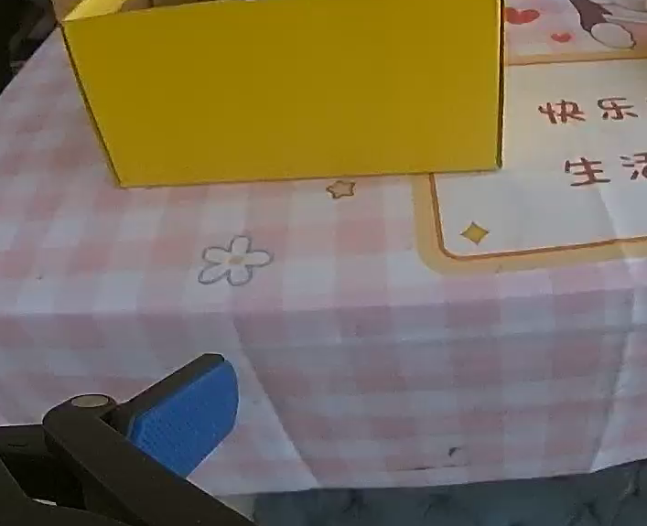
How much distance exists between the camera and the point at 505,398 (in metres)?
0.365

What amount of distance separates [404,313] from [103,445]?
0.246 meters

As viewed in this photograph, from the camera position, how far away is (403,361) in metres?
0.344

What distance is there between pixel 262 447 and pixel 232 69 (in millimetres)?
228

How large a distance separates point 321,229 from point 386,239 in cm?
3.6

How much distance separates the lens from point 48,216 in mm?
413

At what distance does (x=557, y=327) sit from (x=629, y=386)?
0.077 m

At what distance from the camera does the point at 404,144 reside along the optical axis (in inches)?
14.67

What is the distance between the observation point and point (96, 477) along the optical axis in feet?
0.268

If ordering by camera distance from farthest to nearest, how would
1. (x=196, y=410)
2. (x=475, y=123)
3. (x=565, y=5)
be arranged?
(x=565, y=5), (x=475, y=123), (x=196, y=410)

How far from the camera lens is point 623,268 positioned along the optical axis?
31.5 centimetres

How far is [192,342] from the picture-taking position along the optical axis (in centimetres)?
35.0

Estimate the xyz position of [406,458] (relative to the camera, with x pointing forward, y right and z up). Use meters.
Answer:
(0.420, 0.049, -0.125)

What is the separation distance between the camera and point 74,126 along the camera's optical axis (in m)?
0.486

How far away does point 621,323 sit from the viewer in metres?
0.317

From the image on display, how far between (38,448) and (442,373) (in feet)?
0.911

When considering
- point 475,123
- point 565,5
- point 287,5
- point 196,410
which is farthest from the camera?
point 565,5

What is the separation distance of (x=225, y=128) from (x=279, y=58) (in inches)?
2.25

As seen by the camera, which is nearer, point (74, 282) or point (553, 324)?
point (553, 324)

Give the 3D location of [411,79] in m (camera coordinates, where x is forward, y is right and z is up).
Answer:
(0.341, 0.044, 0.095)

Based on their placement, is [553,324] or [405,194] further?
[405,194]

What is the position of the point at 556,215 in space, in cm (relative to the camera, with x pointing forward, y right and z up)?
(34.8, 12.4, 2.5)

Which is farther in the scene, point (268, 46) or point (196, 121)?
point (196, 121)
